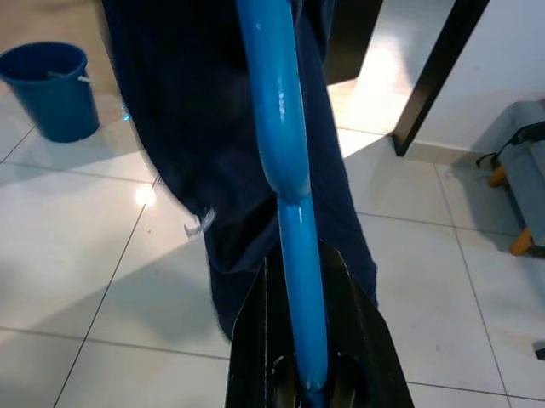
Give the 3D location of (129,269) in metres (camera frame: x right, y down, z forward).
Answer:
(-0.416, 0.222, 0.998)

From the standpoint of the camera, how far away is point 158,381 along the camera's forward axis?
82.8 cm

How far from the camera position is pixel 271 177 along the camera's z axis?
0.200 feet

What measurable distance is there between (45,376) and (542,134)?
57.64 inches

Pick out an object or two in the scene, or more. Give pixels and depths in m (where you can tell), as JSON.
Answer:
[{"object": "blue bar", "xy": [278, 128], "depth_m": 0.059}, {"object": "blue bucket", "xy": [56, 88]}]

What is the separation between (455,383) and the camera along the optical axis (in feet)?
2.824

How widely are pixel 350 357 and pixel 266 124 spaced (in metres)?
0.047

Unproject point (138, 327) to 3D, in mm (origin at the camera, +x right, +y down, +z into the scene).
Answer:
(-353, 356, 897)

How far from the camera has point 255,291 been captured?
0.079 metres

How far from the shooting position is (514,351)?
2.983 feet

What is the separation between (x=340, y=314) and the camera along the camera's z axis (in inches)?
2.82

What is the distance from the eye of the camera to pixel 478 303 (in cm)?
98.0

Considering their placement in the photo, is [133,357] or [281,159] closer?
[281,159]

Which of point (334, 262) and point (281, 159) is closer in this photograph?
point (281, 159)

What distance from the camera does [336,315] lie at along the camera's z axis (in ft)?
0.234

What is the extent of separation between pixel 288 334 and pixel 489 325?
1114mm

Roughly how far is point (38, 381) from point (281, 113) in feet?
3.442

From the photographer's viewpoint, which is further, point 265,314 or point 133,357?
point 133,357
